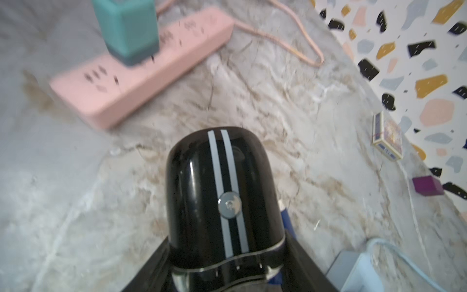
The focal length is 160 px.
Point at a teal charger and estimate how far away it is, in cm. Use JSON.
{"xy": [126, 27], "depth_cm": 13.2}
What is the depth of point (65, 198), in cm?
13.2
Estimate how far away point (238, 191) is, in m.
0.072
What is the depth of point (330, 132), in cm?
29.2
